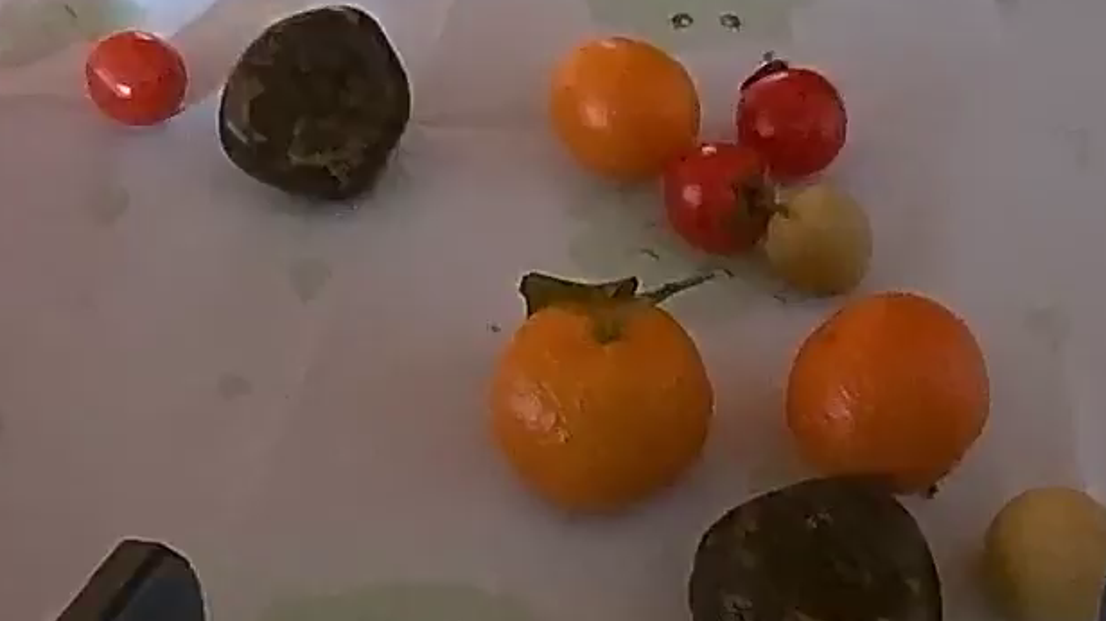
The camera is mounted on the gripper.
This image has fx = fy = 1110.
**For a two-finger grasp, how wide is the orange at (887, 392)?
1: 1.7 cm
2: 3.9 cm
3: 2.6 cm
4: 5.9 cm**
2

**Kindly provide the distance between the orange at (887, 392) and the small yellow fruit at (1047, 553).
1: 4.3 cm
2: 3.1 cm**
1

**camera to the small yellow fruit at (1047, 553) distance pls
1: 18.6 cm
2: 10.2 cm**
1

